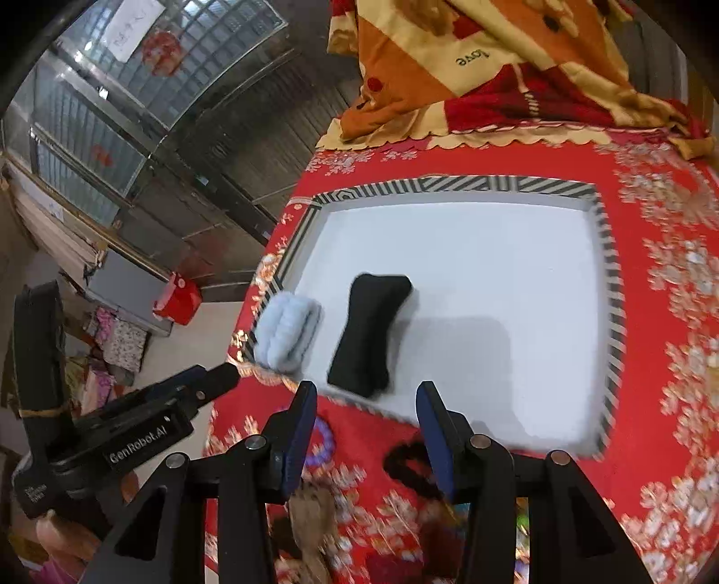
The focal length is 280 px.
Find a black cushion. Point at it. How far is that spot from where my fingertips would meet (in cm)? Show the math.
Where the fingertips would meet: pixel (364, 395), depth ≈ 12.9 cm
Black cushion: pixel (358, 369), depth ≈ 21.7 cm
Forward = object depth − fingertip depth = 21.7 − 12.9 = 8.8 cm
Right of the fingertips ≈ -0.4 cm
Down from the fingertips ≈ 0.4 cm
Straight-line distance = √(forward² + right² + down²) = √(8.8² + (-0.4)² + 0.4²) = 8.8 cm
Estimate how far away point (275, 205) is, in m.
1.062
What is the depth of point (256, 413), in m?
0.284
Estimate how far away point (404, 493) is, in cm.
18.4
